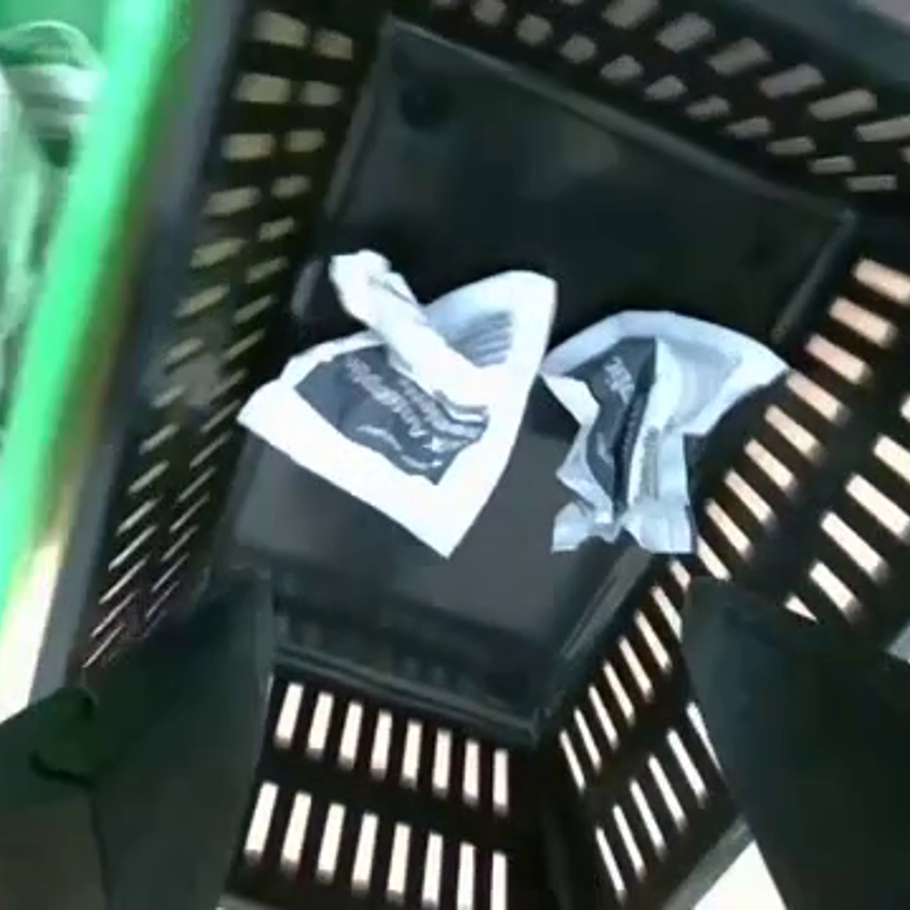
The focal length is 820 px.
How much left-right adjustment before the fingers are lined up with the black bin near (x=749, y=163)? Probably 45mm right.
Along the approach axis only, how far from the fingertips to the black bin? 40mm.
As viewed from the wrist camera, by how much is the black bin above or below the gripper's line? Target offset 56mm up.
